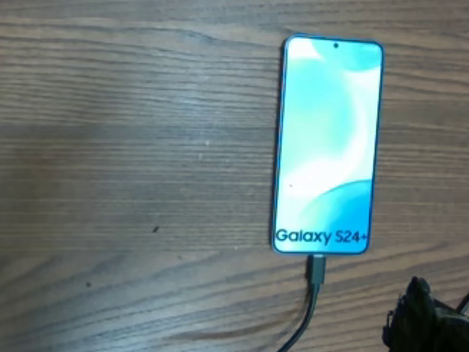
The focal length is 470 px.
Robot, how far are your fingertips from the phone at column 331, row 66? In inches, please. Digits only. 11.0
